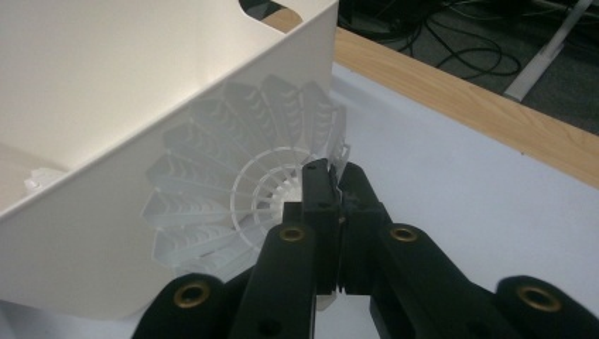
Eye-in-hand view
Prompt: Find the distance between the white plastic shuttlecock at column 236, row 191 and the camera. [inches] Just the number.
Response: 6.4

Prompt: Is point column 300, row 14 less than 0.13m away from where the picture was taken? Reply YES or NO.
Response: NO

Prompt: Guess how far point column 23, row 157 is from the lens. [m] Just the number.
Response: 0.255

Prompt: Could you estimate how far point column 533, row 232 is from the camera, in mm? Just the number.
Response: 248

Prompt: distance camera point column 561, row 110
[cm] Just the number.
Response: 118.1

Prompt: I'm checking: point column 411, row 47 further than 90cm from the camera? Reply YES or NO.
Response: YES

